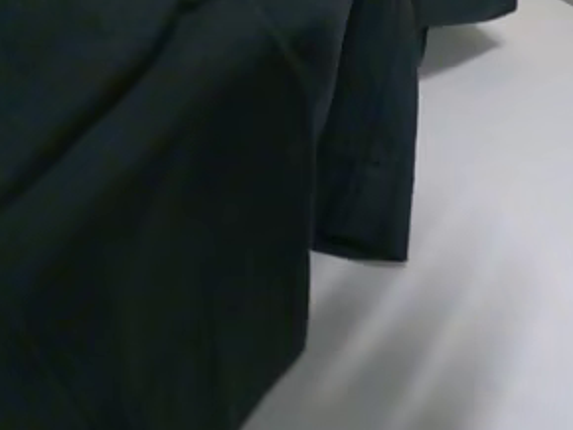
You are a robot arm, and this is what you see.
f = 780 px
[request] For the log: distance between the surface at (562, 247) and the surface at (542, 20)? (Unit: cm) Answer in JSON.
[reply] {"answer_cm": 29.1}
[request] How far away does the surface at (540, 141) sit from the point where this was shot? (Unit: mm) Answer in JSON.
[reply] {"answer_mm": 510}
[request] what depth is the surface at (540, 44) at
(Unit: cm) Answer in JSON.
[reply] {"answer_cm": 61.5}
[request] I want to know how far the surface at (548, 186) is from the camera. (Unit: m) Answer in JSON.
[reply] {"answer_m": 0.473}
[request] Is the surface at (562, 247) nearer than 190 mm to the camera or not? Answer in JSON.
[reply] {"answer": false}
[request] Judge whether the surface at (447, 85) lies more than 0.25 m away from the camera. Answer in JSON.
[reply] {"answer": true}
